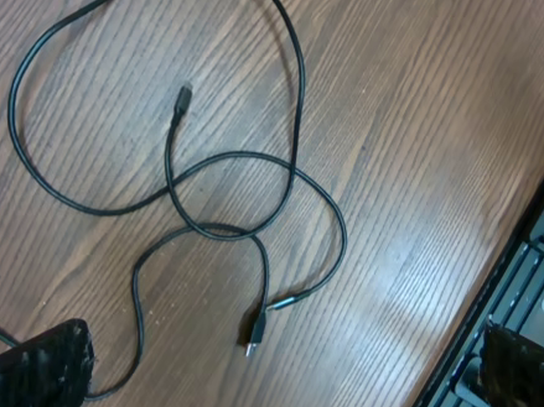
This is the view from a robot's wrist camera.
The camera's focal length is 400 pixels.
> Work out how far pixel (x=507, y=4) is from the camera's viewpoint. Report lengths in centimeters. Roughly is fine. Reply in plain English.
Pixel (x=507, y=4) appears at a camera distance of 41 centimeters.
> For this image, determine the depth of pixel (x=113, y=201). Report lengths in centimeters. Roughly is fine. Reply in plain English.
From the viewpoint of this photo, pixel (x=113, y=201) is 36 centimeters away.
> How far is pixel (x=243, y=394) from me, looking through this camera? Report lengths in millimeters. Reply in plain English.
The distance between the lens and pixel (x=243, y=394) is 387 millimeters.
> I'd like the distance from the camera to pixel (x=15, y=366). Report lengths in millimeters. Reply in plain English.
Pixel (x=15, y=366) has a depth from the camera of 72 millimeters.
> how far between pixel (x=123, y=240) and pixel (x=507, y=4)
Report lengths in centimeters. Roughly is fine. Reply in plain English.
From pixel (x=123, y=240) to pixel (x=507, y=4) it is 45 centimeters.
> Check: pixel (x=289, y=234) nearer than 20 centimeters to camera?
No
